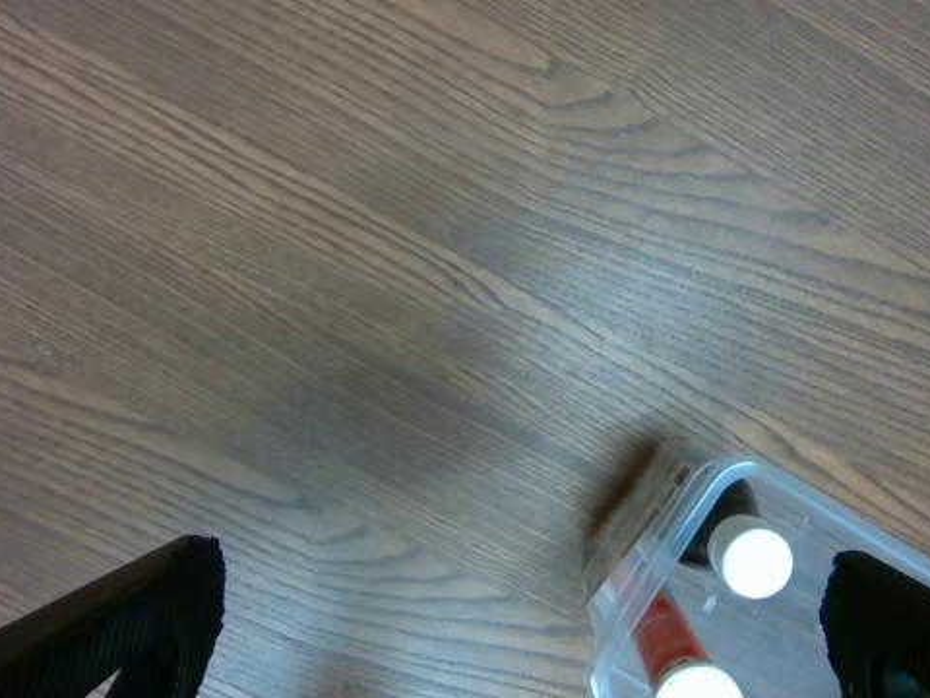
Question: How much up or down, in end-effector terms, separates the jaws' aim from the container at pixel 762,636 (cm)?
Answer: That's 25.4 cm down, gripper frame.

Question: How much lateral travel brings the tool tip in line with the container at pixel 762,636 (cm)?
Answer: Around 14.7 cm right.

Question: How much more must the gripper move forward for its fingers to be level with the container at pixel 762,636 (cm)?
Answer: Roughly 19.7 cm ahead of the tips.

